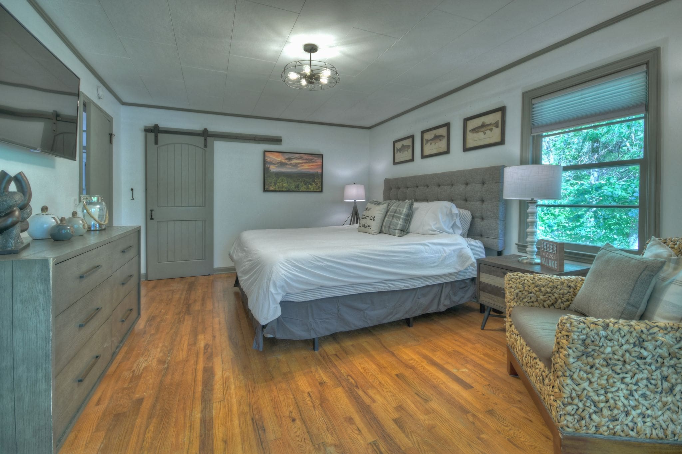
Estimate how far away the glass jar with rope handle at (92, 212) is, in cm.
223.2
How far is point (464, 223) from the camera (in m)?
3.348
